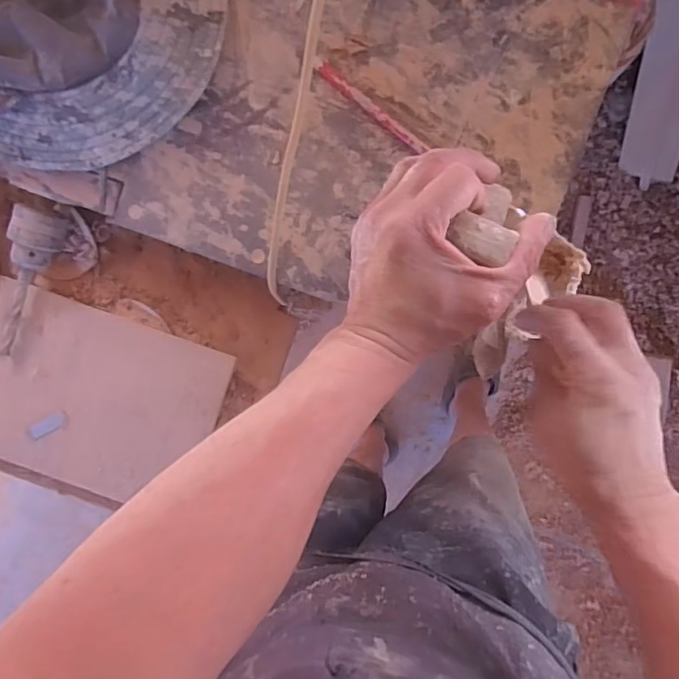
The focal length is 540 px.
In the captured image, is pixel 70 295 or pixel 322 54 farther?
pixel 70 295

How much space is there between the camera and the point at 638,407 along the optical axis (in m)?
0.32

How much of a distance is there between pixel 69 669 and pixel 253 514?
90mm

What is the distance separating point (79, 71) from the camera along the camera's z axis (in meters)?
0.48

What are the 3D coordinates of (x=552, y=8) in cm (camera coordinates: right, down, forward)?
(19.2, -30.0, 47.8)

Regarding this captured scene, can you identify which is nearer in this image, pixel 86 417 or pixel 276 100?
pixel 276 100

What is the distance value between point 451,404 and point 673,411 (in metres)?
0.50

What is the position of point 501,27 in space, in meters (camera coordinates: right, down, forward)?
(0.148, -0.286, 0.484)

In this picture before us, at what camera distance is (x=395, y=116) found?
1.644 feet

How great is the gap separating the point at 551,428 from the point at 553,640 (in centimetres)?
29.2

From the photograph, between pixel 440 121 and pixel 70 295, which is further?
pixel 70 295

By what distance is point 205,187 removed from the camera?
1.732ft

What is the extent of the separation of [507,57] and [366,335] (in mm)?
336

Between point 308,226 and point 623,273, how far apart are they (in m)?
0.97

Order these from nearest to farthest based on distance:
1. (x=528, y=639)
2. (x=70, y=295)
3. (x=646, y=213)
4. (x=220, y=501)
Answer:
1. (x=220, y=501)
2. (x=528, y=639)
3. (x=70, y=295)
4. (x=646, y=213)

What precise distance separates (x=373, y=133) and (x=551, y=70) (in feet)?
0.56

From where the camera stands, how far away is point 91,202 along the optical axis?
55.8 centimetres

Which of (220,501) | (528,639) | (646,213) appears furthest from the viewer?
(646,213)

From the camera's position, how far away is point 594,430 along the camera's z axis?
316 mm

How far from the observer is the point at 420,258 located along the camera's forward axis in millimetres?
296

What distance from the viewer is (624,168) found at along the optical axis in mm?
1160

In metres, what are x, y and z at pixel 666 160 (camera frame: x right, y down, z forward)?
(0.682, -0.376, 1.108)

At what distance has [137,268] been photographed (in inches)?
24.70
